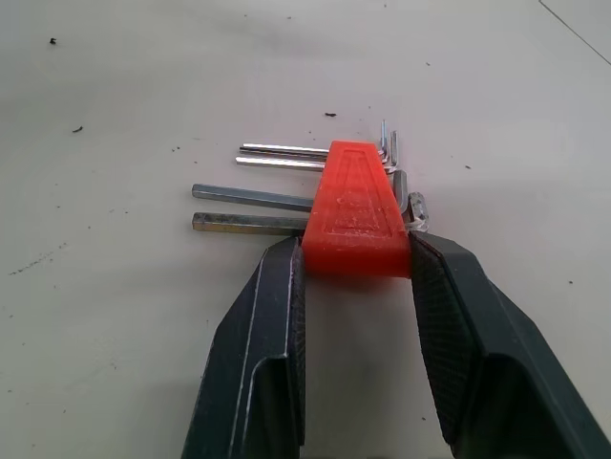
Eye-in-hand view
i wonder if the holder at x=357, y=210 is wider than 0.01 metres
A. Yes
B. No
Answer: A
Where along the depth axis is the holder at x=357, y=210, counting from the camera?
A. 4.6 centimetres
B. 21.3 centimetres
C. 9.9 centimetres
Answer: C
